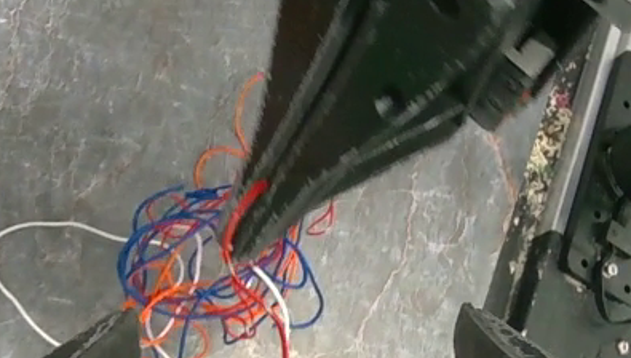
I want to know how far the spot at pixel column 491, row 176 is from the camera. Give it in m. roughly 0.484 m
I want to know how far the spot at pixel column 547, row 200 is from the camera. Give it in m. roughly 0.507 m
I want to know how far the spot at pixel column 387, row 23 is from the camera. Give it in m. roughly 0.140 m
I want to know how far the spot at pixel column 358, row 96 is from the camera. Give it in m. roughly 0.157 m
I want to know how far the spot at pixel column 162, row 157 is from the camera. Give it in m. roughly 0.399 m
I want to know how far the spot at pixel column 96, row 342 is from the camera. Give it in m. roughly 0.119 m
